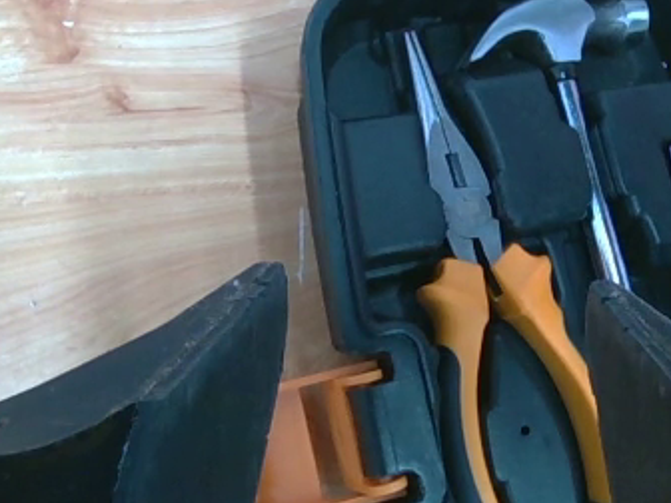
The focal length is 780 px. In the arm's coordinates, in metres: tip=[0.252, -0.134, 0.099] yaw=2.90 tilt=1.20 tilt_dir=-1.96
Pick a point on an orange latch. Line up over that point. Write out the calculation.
Orange latch: at (312, 472)
Where the gripper would land: (359, 327)
Offset right in the picture ≈ -0.004 m
Offset up in the picture ≈ -0.037 m
Picture right, in the arm's axes = (cos(yaw), sin(yaw)) = (cos(2.90), sin(2.90)) = (-0.971, 0.239)
Picture up, in the arm's axes = (-sin(yaw), cos(yaw)) = (-0.239, -0.971)
Move = offset right × picture right + offset up × picture up = -0.004 × (-0.971, 0.239) + (-0.037) × (-0.239, -0.971) = (0.013, 0.035) m
Goal = tip + move = (0.252, -0.134) + (0.013, 0.035) = (0.265, -0.099) m
Distance to move = √(0.013² + 0.035²) = 0.037 m
Lined up to begin with (within 0.02 m)? 0.037 ≥ 0.02, so no
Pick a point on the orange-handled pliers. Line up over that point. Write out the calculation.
Orange-handled pliers: at (454, 298)
Where the gripper would land: (359, 327)
Offset right in the picture ≈ 0.028 m
Offset up in the picture ≈ 0.010 m
Picture right, in the arm's axes = (cos(yaw), sin(yaw)) = (cos(2.90), sin(2.90)) = (-0.971, 0.239)
Picture up, in the arm's axes = (-sin(yaw), cos(yaw)) = (-0.239, -0.971)
Move = offset right × picture right + offset up × picture up = 0.028 × (-0.971, 0.239) + 0.010 × (-0.239, -0.971) = (-0.030, -0.003) m
Goal = tip + move = (0.252, -0.134) + (-0.030, -0.003) = (0.222, -0.137) m
Distance to move = √((-0.030)² + (-0.003)²) = 0.030 m
Lined up to begin with (within 0.02 m)? 0.030 ≥ 0.02, so no
